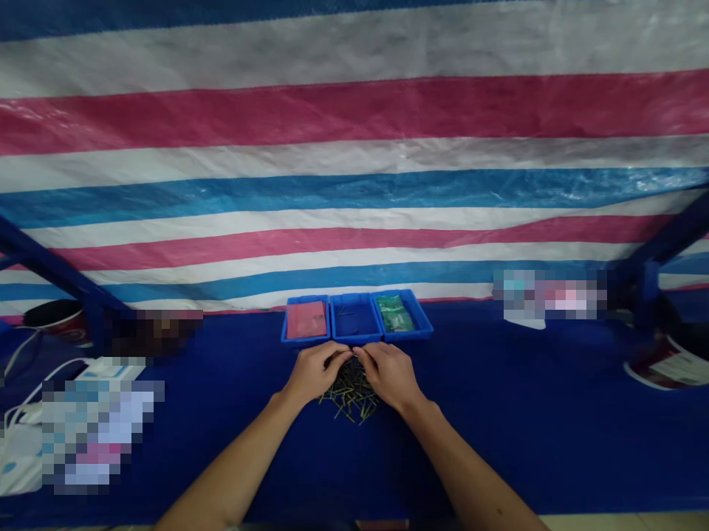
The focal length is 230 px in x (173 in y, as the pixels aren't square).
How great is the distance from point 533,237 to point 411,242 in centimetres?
24.4

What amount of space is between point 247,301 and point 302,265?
18.7 centimetres

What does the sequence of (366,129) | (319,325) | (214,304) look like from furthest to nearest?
(214,304)
(319,325)
(366,129)

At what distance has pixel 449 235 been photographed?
45.3 cm

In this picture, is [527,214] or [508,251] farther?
[508,251]

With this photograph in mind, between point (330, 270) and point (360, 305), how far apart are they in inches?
5.31

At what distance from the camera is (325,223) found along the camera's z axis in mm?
441

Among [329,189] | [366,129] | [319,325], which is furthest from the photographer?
[319,325]

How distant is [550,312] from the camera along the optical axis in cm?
47.1

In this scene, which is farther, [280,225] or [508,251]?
[508,251]

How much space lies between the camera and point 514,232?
1.578 ft

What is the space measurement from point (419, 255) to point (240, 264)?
0.389 meters

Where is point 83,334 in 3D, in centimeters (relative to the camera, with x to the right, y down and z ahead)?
(-64.3, 21.6, 51.0)

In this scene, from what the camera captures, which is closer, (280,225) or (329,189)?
(329,189)

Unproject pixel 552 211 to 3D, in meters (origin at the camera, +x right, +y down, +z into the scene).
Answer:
(0.331, -0.121, 0.410)

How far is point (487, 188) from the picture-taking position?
0.389m

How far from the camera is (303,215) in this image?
42.5 cm

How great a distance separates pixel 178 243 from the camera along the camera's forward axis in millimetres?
425

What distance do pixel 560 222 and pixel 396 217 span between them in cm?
31.4

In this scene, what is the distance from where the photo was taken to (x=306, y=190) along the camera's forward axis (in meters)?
0.383

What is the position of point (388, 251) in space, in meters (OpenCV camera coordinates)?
(0.072, -0.041, 0.506)

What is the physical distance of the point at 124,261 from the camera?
16.93 inches

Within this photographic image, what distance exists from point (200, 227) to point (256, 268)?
0.147m
